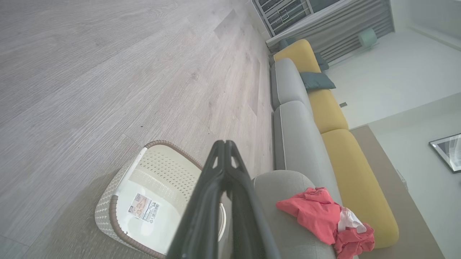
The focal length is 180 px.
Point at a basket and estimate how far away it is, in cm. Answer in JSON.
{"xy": [141, 205], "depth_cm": 48.1}
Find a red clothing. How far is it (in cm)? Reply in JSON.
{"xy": [312, 206], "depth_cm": 59.0}
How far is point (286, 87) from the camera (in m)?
2.112
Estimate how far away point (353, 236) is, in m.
0.574
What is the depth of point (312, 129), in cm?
153.5
